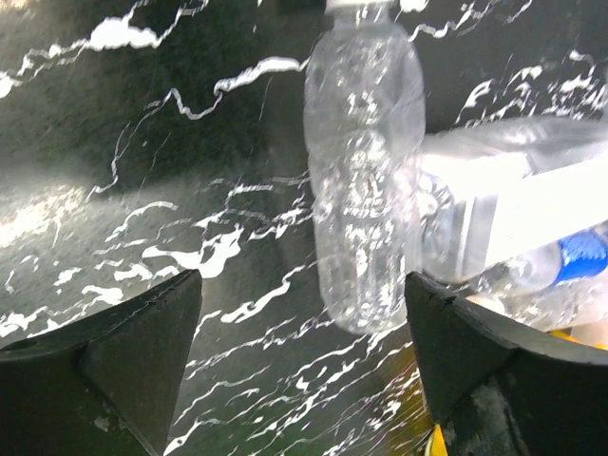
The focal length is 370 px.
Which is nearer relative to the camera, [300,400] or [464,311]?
[464,311]

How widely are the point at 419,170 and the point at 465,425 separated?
151mm

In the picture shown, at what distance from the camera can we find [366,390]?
1.228ft

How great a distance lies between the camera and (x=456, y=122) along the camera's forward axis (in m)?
0.271

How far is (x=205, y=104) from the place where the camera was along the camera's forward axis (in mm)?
190

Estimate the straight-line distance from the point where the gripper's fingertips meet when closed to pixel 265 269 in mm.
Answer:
106

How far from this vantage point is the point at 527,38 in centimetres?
26.6

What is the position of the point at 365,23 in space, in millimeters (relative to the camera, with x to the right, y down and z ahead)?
(29, -101, 177)

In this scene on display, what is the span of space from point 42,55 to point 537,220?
0.269m

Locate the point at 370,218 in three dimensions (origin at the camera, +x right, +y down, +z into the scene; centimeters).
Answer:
(3.7, -0.7, 21.1)

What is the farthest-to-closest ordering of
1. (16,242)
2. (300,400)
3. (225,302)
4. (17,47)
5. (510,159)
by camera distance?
(300,400), (225,302), (510,159), (16,242), (17,47)

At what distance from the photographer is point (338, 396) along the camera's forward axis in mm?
357

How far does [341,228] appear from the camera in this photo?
0.217 meters

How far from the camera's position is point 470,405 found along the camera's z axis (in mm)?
89

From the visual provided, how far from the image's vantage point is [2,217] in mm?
172

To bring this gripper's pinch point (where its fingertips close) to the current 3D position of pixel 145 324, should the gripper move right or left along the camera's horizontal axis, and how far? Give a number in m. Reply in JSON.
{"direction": "left", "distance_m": 0.041}

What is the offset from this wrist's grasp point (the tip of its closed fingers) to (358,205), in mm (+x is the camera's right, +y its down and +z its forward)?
(31, -34, 56)

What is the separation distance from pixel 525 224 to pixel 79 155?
0.245 m

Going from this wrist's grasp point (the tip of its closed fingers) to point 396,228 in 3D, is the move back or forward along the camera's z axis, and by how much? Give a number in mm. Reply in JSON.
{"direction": "forward", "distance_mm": 66}

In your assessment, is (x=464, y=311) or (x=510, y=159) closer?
(x=464, y=311)

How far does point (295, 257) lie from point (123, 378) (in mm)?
177

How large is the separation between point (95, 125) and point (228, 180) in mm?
71

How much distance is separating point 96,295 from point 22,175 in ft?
0.245

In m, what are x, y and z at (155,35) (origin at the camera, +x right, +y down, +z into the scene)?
(-0.069, -0.089, 0.168)

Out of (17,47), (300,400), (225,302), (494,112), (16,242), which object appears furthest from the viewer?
(300,400)

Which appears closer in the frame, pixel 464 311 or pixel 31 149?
pixel 464 311

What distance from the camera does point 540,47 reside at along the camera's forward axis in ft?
0.905
